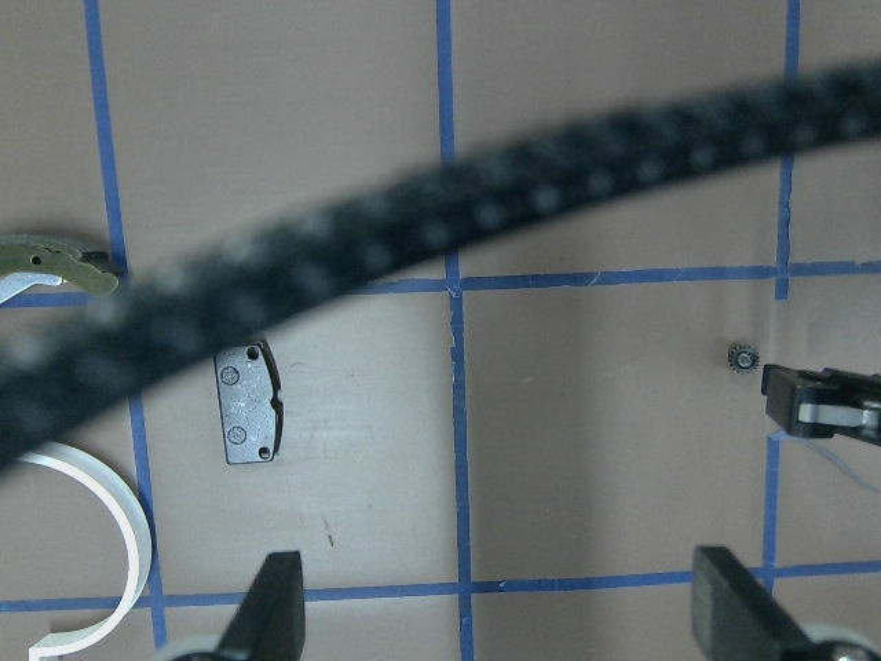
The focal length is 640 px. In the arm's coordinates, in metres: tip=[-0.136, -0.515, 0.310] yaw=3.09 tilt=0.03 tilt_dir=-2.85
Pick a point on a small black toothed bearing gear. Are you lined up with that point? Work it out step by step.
Small black toothed bearing gear: pixel (745, 358)
Spot straight below the gripper: (452, 366)
Gap right in the image ≈ 0.218 m
Gap up in the image ≈ 0.001 m
Image right, in the arm's axes = (cos(yaw), sin(yaw)) = (cos(3.09), sin(3.09)) = (-0.999, 0.052)
Image up, in the arm's axes = (-sin(yaw), cos(yaw)) = (-0.052, -0.999)
Move = gap right × image right + gap up × image up = 0.218 × (-0.999, 0.052) + 0.001 × (-0.052, -0.999) = (-0.218, 0.010) m
New position = tip + move = (-0.136, -0.515) + (-0.218, 0.010) = (-0.354, -0.505) m
Length of the move = √((-0.218)² + 0.010²) = 0.218 m
Lined up (within 0.02 m)? 0.218 ≥ 0.02, so no
